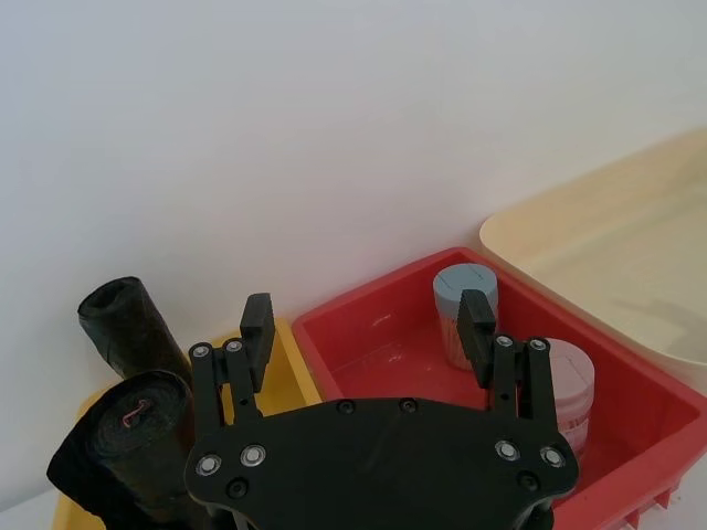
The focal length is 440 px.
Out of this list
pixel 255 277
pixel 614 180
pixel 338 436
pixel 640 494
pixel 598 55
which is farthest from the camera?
pixel 614 180

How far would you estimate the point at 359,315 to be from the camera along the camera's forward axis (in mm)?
398

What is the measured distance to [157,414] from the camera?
18.8 centimetres

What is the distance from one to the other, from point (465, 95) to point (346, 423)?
1.113 feet

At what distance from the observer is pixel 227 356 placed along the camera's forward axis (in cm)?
14.7

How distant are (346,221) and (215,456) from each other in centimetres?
28.7

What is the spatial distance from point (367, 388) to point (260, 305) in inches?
9.40

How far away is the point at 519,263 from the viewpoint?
47.3cm

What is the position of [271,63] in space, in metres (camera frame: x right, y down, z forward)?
(-0.058, -0.144, 0.307)

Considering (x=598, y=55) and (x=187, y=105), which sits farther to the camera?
(x=598, y=55)

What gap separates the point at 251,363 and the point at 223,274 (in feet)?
0.707

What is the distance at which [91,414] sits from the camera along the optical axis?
189mm

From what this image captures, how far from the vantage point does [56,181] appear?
0.915 ft

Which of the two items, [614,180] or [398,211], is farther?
[614,180]

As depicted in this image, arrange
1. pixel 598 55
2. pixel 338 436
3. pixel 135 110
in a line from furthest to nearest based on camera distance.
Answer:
1. pixel 598 55
2. pixel 135 110
3. pixel 338 436

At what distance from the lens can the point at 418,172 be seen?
1.277 feet

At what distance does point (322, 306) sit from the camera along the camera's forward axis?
396mm

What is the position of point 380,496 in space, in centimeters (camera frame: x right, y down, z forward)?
(0.6, 5.1, 9.6)

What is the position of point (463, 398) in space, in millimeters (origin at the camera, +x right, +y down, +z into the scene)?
(91, 108, 356)

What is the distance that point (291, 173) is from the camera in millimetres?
344

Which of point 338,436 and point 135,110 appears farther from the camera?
point 135,110

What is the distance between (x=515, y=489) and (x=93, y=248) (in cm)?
30.6

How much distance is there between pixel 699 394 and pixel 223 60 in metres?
0.351
